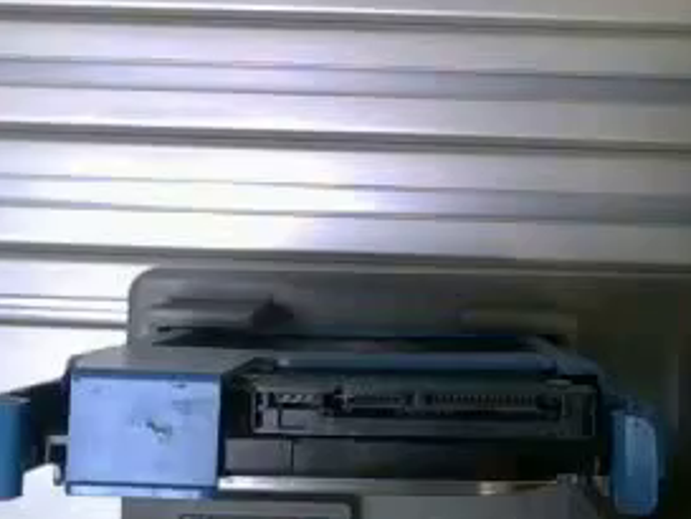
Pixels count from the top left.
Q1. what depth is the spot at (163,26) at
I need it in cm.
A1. Roughly 33.1 cm.

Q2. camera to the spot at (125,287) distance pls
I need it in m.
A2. Depth: 0.334 m.

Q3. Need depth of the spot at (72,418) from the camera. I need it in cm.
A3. I'd say 17.2 cm.

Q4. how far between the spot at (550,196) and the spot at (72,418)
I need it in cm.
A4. 19.3 cm or so.

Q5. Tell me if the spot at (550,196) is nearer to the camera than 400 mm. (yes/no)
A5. yes

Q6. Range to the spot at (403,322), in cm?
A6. The spot at (403,322) sits about 32.1 cm away.

